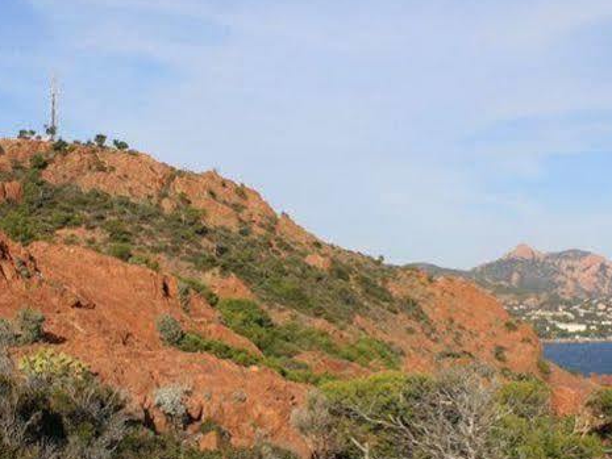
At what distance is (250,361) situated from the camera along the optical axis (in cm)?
2658

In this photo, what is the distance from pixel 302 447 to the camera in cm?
1840

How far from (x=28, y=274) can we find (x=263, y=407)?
898 centimetres

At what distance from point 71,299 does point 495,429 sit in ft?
43.1

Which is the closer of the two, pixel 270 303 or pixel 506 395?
pixel 506 395

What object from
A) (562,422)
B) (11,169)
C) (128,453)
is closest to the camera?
(128,453)

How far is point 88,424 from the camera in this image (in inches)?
611

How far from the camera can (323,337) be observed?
112 ft

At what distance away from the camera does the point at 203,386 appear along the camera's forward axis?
65.9ft

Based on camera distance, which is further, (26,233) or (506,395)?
(26,233)

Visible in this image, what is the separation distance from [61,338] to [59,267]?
550 cm

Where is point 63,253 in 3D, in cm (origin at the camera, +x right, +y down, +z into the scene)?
(-801, 85, 2779)

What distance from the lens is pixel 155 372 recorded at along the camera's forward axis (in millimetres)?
20219

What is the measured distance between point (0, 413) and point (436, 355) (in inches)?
1241

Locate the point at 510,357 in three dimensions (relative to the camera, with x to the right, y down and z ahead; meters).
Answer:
(12.31, 7.69, 47.52)

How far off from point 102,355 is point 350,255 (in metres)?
38.8

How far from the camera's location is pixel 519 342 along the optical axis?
50835 mm

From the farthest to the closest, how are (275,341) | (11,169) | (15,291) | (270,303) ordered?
(11,169) → (270,303) → (275,341) → (15,291)

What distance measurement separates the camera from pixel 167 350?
76.5 ft

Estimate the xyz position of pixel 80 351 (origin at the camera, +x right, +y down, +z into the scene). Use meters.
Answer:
(-5.63, 3.11, 20.71)

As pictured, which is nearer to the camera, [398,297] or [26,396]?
[26,396]

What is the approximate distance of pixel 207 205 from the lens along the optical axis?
49.9 m

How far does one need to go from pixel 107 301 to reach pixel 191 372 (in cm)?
605
